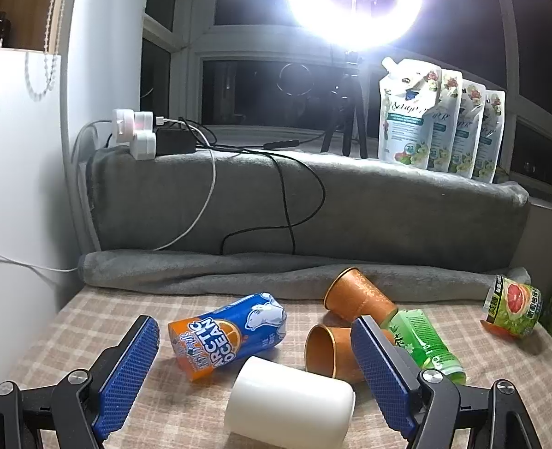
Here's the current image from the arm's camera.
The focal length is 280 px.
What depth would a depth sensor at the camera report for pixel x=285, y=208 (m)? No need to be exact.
0.40
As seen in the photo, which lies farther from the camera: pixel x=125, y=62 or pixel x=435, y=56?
pixel x=435, y=56
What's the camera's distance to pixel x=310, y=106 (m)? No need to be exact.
1.12
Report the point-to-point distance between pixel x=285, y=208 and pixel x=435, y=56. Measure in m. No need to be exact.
1.19
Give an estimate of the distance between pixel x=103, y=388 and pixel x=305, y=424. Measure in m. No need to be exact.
0.16
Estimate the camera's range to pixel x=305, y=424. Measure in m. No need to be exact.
0.17
